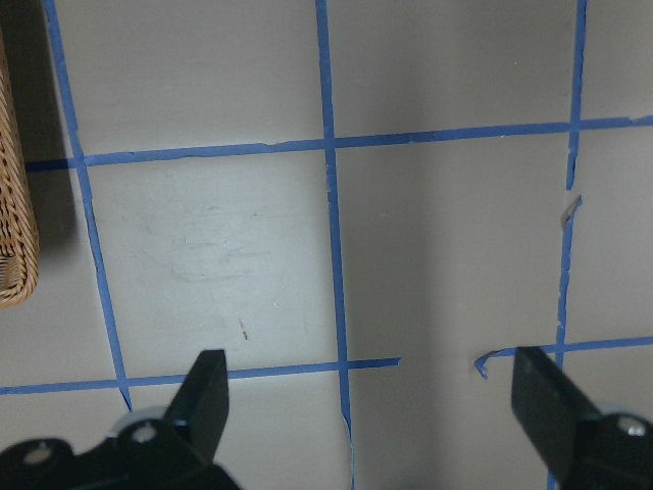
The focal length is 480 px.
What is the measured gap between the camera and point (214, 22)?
16.57 inches

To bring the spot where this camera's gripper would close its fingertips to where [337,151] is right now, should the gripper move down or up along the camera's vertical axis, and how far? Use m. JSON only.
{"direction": "up", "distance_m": 0.126}

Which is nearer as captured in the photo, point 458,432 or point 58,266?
point 58,266

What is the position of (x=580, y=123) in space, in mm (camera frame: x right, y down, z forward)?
(236, -116, 459)

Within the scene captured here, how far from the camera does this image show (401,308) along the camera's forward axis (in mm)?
498

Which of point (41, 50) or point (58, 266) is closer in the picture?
point (41, 50)

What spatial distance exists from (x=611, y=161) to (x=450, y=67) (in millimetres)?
188

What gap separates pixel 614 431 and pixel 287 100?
39.6 cm

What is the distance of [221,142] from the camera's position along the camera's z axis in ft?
1.466

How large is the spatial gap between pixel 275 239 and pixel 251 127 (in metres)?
0.110

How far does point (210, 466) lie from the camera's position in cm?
8.2

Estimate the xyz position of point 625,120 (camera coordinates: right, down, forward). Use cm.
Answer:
(28.2, -11.9, 46.1)

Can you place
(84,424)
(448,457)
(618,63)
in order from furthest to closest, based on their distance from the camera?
(448,457) > (84,424) > (618,63)

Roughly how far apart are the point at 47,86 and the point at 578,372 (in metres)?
0.607

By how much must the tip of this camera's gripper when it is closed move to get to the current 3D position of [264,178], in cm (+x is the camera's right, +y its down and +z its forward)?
(-7.9, -10.1, 29.8)

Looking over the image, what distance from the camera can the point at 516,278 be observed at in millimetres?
495

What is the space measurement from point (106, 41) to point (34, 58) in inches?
2.62

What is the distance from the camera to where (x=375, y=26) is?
428 millimetres

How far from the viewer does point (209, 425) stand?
0.125m

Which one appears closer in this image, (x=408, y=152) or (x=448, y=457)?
(x=408, y=152)

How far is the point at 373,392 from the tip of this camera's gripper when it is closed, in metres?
0.383

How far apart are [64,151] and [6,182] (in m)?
0.067

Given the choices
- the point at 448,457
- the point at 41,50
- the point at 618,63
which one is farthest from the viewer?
the point at 448,457

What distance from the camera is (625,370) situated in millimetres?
529

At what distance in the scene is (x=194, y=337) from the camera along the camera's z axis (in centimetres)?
49.4

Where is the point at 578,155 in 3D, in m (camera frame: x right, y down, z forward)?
(0.238, -0.086, 0.467)

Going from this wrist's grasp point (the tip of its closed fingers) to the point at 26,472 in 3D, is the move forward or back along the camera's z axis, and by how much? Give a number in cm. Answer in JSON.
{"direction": "back", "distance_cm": 7.2}
